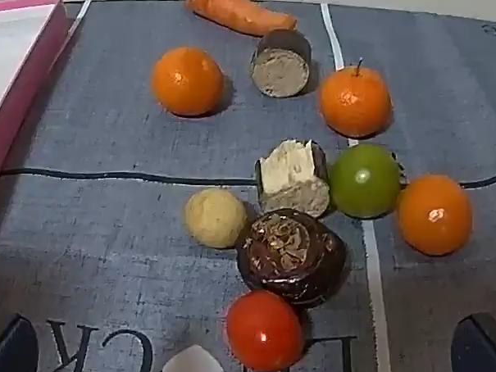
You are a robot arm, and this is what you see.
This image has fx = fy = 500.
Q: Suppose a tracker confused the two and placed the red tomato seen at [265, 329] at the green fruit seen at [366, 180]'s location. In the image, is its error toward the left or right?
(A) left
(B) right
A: B
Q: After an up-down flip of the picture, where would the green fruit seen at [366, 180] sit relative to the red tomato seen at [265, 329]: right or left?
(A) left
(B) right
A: B
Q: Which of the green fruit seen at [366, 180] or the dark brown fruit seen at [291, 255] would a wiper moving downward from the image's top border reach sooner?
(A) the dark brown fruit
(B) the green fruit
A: B
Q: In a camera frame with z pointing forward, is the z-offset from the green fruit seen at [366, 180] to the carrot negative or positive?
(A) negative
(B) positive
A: B
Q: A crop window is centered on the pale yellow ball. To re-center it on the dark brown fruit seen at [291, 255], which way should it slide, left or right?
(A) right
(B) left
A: A
